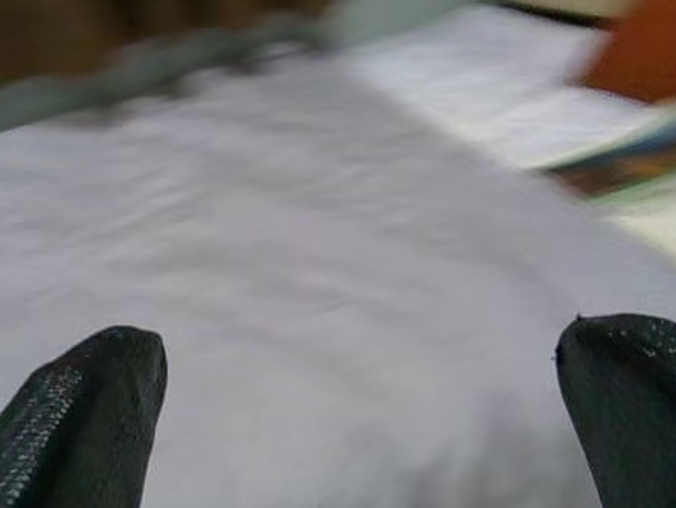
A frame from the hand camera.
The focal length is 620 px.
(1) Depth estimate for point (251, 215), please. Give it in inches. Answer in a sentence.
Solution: It's roughly 30.1 inches from the lens.
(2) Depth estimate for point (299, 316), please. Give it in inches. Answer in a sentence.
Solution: It's roughly 19.9 inches from the lens.
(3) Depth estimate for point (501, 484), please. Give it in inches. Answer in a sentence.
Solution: It's roughly 17.5 inches from the lens.
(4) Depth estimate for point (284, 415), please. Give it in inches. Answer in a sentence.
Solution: It's roughly 16.7 inches from the lens.
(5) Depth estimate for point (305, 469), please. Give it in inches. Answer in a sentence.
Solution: It's roughly 15.7 inches from the lens.
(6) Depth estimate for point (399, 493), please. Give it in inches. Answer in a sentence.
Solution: It's roughly 16.1 inches from the lens.
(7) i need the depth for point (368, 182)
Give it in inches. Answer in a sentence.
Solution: The camera is 30.8 inches from point (368, 182).
